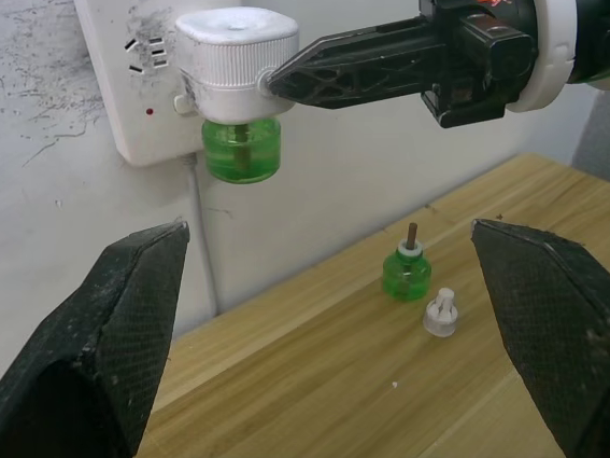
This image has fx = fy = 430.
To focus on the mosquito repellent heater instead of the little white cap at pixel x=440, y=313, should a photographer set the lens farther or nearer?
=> nearer
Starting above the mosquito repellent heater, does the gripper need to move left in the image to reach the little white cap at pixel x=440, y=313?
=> no
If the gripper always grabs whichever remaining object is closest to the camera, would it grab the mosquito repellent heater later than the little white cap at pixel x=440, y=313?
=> no
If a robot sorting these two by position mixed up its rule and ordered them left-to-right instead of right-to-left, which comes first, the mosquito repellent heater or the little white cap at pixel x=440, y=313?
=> the mosquito repellent heater
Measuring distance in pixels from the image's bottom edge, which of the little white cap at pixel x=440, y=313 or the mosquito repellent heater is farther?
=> the mosquito repellent heater
